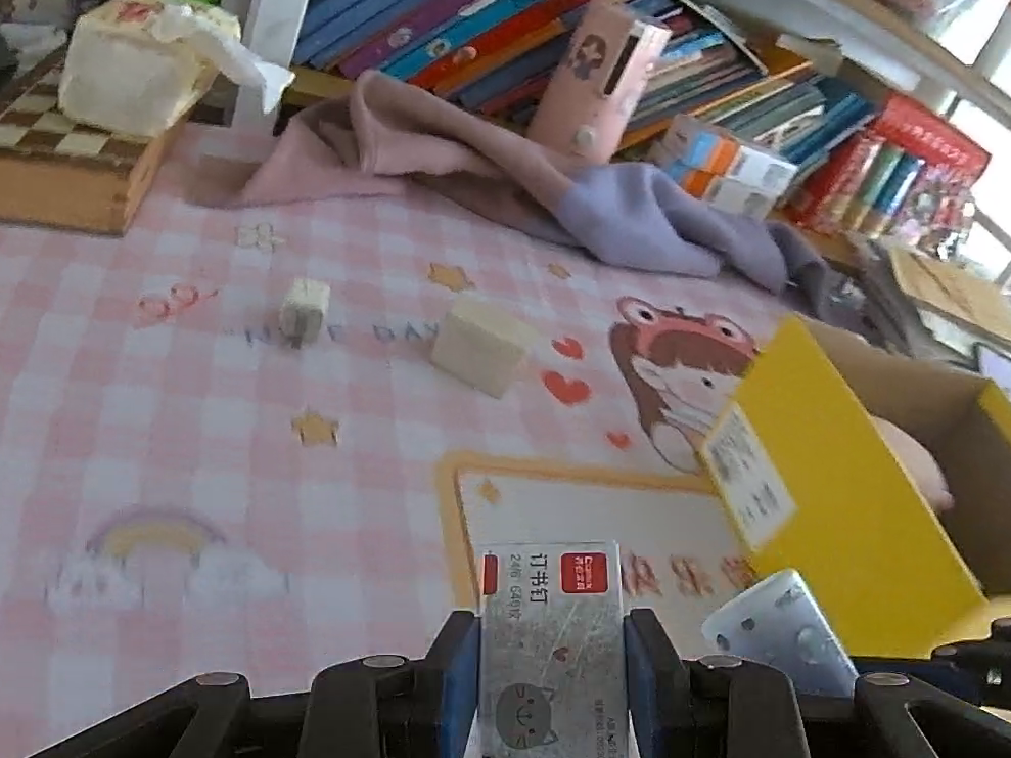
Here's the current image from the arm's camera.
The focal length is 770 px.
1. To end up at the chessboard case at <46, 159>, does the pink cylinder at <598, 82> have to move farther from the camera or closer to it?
closer
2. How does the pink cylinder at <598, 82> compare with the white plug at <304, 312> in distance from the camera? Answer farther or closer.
farther
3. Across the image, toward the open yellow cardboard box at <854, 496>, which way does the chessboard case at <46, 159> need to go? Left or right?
right
